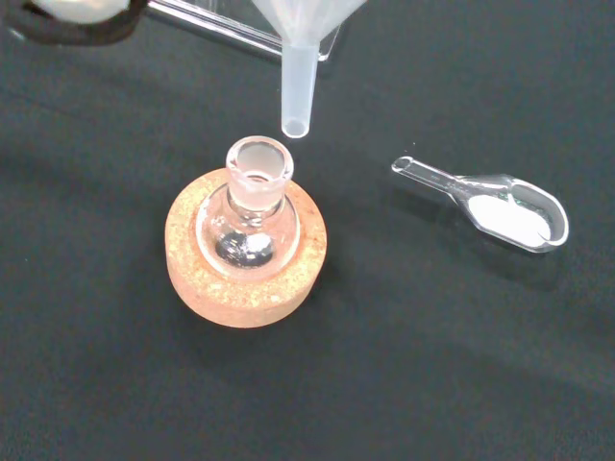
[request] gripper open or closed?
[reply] Can't tell, no jaws clearly visible.
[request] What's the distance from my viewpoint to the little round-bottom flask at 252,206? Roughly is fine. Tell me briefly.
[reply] Looks like 25 centimeters.
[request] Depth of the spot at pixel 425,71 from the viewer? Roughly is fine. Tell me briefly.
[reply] Depth: 40 centimeters.
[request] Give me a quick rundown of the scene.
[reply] A small glass flask sits in a round cork ring on a black surface, with a translucent funnel just above it in the frame. To the right is a clear glass scoop holding white powder. Part of a clear tray or dish and a dark-rimmed object show along the top edge.
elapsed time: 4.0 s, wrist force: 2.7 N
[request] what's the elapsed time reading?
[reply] 4.0 s
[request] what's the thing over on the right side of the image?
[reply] It's a clear glass scoop-shaped vessel with white powder in it.
